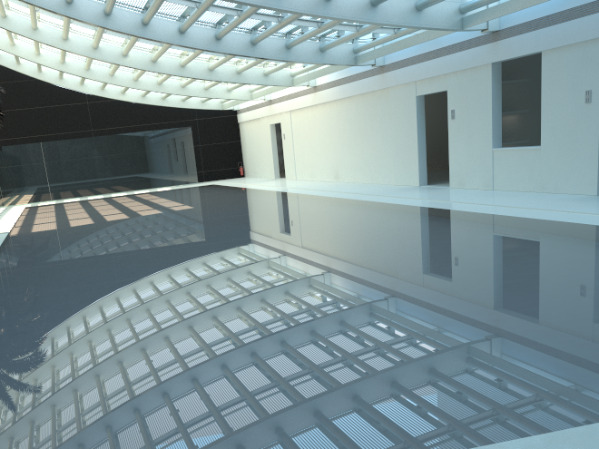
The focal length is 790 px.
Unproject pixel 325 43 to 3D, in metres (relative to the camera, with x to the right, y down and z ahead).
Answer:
(0.65, -4.62, 22.79)

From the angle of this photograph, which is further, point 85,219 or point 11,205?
point 11,205

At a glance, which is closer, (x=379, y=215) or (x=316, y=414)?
(x=316, y=414)

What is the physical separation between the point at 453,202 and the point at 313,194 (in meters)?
7.78

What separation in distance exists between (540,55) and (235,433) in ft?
58.4

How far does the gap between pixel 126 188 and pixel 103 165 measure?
1.45 metres

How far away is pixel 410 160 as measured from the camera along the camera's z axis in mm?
22650

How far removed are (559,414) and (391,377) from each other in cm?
126

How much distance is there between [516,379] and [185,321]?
12.2 feet

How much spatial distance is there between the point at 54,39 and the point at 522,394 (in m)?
25.0

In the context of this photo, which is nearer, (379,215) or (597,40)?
(597,40)

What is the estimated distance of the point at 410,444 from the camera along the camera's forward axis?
404cm

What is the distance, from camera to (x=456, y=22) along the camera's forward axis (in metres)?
17.7

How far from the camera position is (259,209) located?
20909 mm

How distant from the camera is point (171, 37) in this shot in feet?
72.3

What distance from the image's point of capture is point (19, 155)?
37.5 metres

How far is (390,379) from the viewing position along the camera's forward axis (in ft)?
17.1

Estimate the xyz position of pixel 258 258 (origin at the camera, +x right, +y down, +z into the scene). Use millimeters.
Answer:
(-603, 489, 11779)

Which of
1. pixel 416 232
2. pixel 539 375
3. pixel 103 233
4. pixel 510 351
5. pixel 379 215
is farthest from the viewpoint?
pixel 103 233

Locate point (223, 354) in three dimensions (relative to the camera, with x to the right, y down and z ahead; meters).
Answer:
(-0.61, 1.02, 6.31)

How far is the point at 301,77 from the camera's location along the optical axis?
28343 millimetres

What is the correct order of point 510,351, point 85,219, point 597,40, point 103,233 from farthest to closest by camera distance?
1. point 85,219
2. point 103,233
3. point 597,40
4. point 510,351

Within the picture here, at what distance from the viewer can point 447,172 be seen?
27.0 metres
